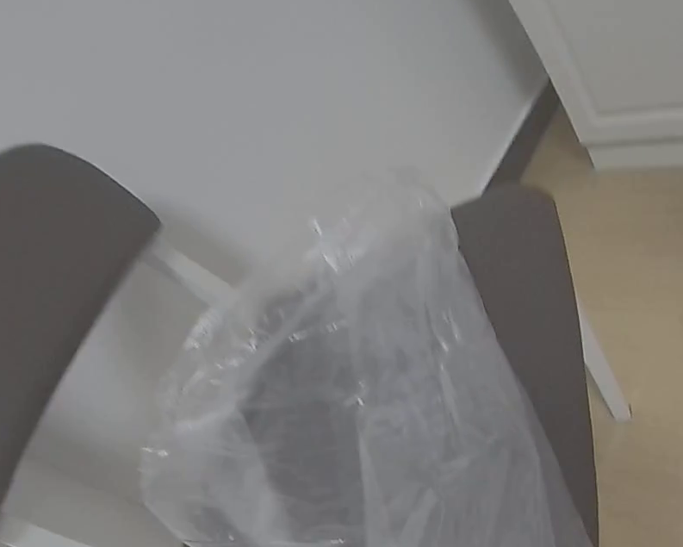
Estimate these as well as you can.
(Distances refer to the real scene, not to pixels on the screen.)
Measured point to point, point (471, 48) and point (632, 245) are 58.1cm apart.
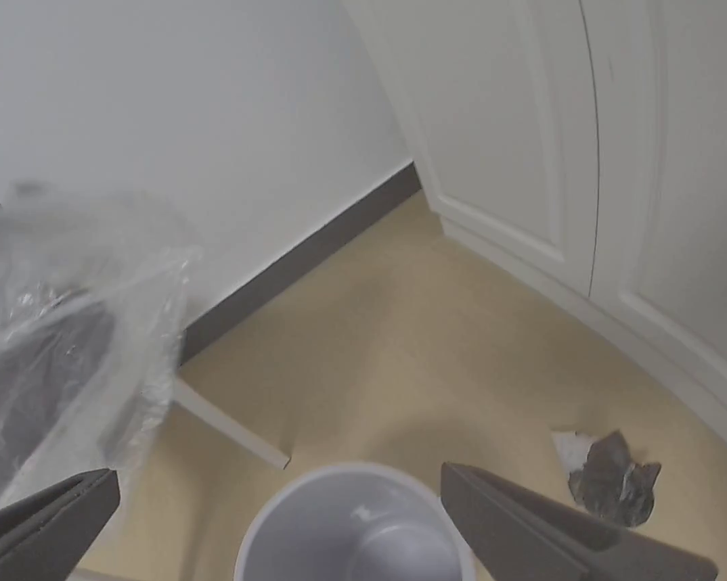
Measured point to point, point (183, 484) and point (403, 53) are 92.0cm apart.
